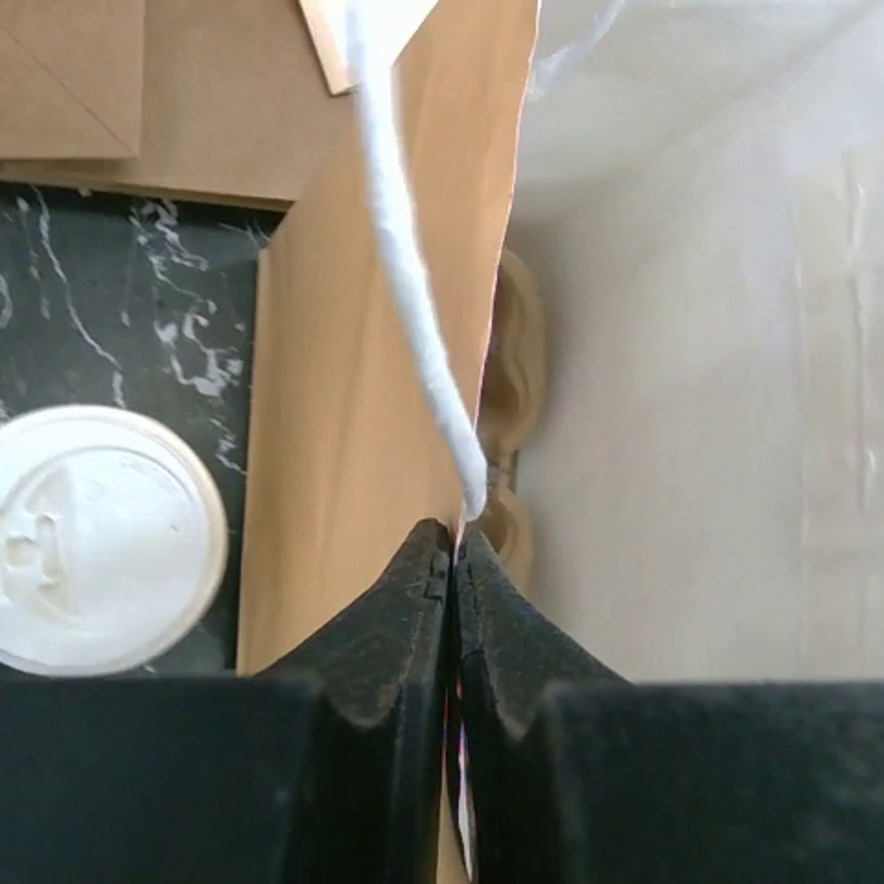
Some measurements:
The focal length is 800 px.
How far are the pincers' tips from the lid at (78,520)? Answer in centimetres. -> 15.7 centimeters
